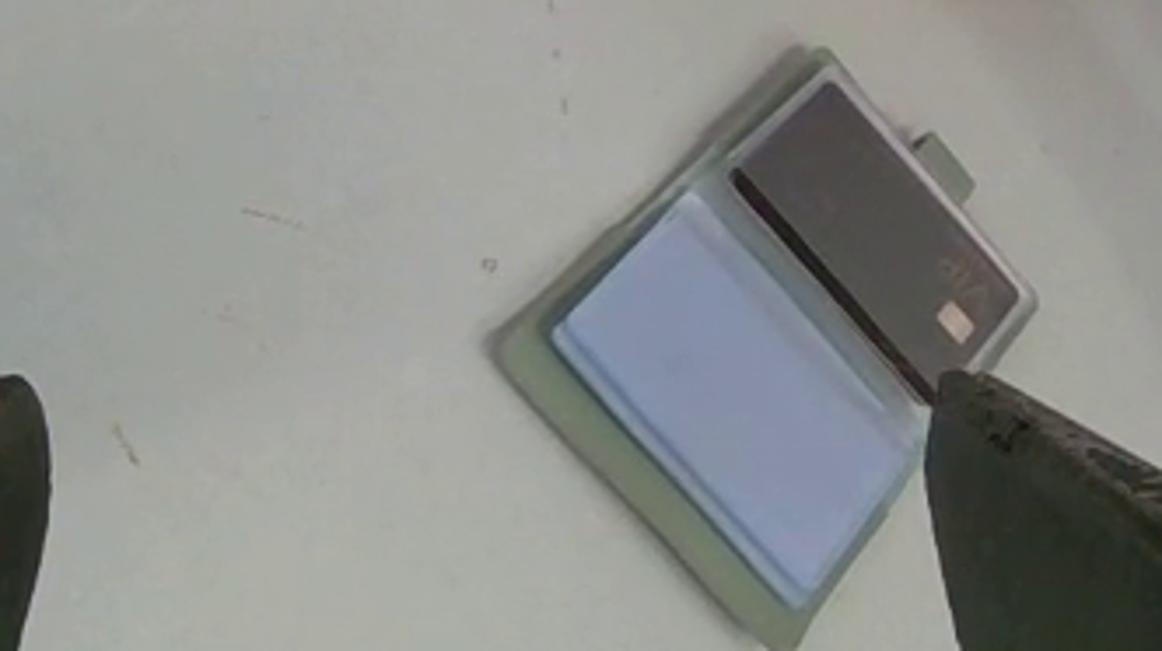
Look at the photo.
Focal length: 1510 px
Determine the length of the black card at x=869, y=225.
8.6 centimeters

